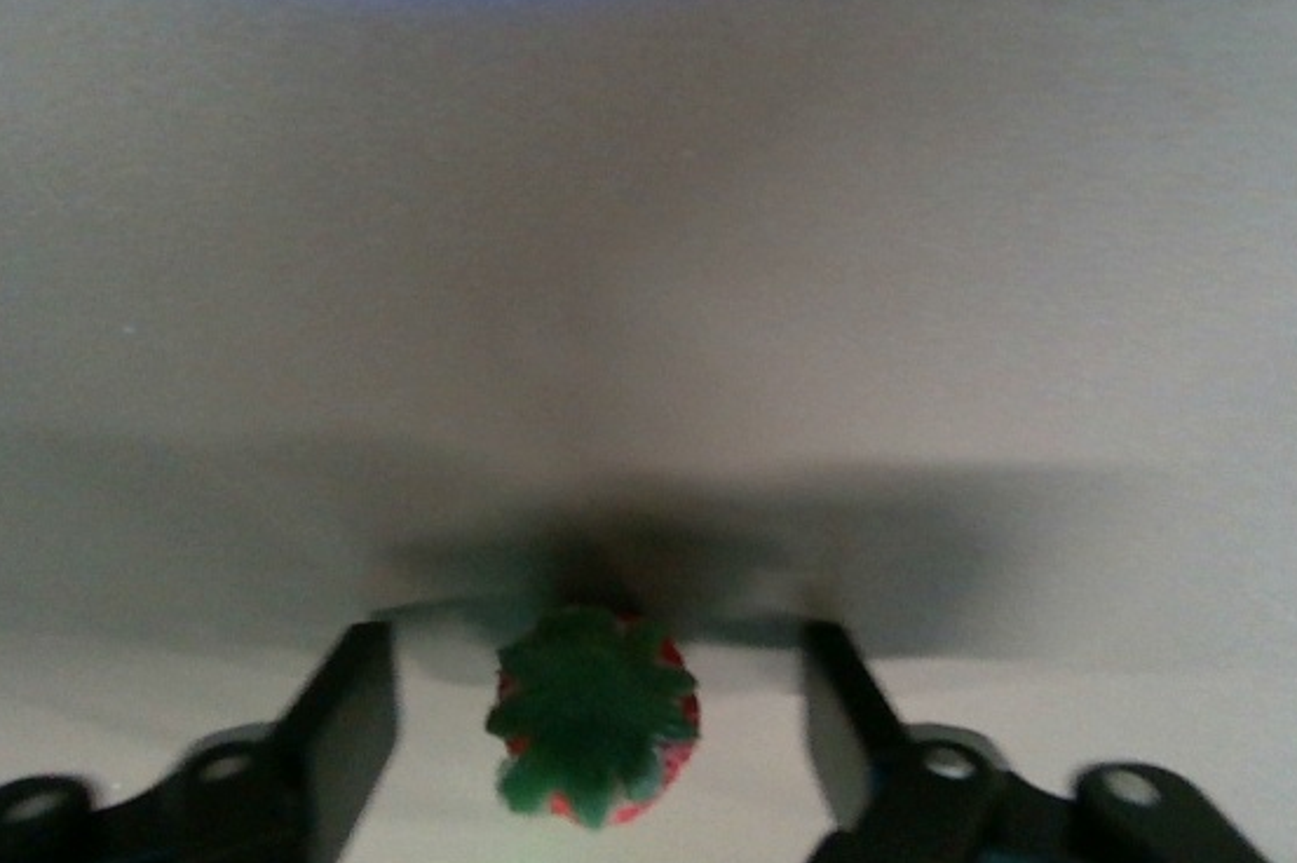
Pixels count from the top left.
Depth to the strawberry at (x=594, y=714), please. Give it in metres.
approx. 0.129 m
To grasp the strawberry at (x=594, y=714), what opening width is needed (metres)?
approx. 0.030 m
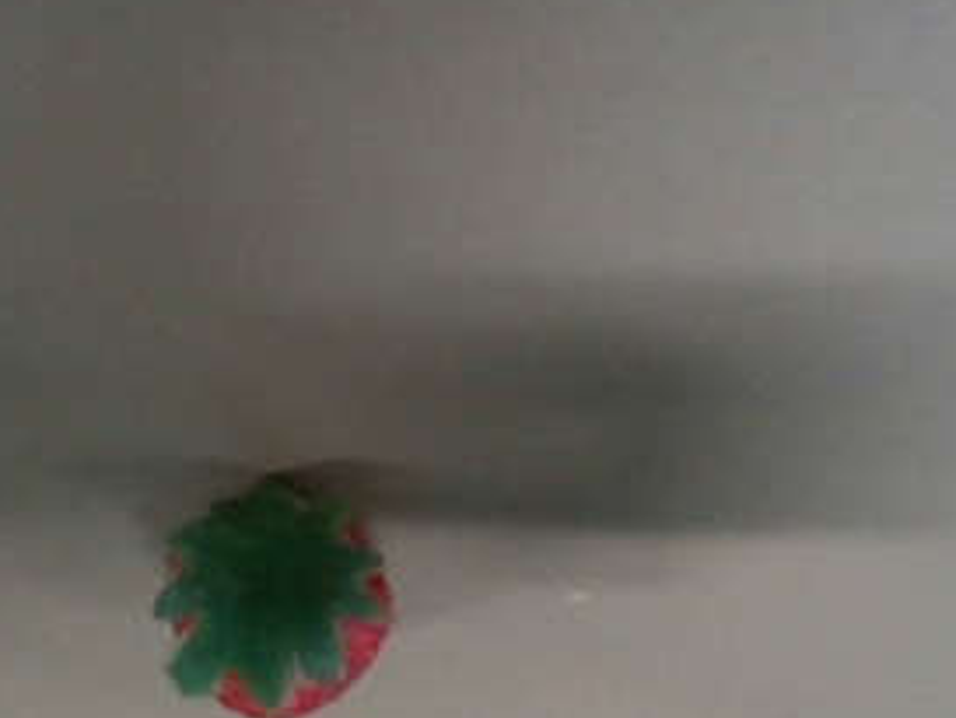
Depth to the strawberry at (x=274, y=600), please. Give it in metres.
approx. 0.184 m
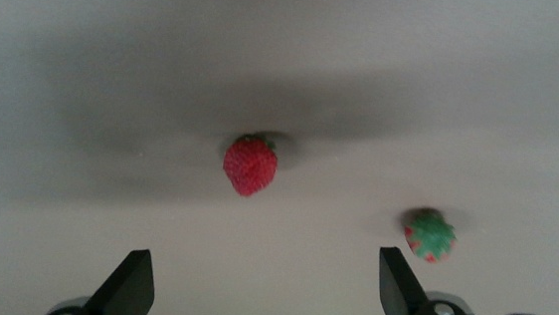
Depth to the red strawberry at (x=251, y=157), please. Give it in metres.
approx. 0.224 m
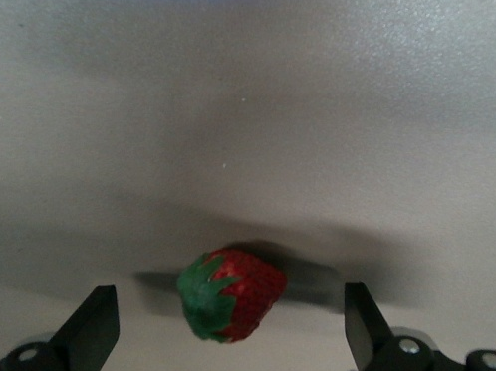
Depth to the strawberry at (x=229, y=288), please. Give it in metres.
approx. 0.128 m
